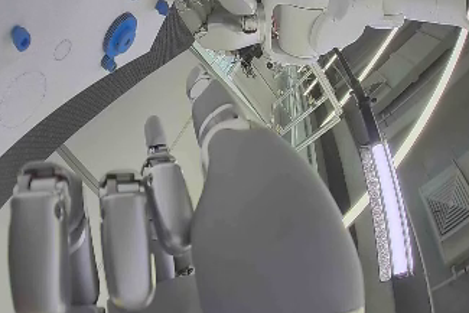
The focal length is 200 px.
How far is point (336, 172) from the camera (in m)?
2.548
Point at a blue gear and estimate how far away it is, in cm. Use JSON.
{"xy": [119, 39], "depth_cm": 25.0}
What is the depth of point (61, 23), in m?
0.149
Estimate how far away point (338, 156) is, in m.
2.651
